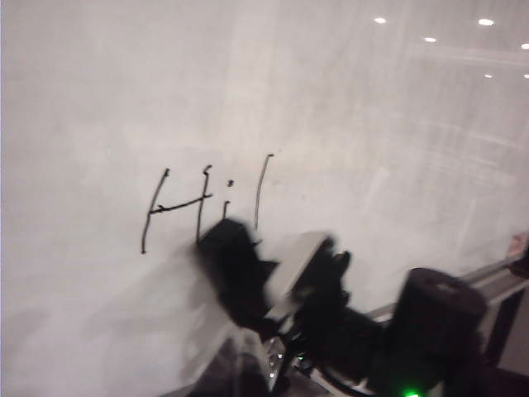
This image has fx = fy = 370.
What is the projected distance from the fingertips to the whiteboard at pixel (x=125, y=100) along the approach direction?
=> 224 mm
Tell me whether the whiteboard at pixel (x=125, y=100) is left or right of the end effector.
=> left
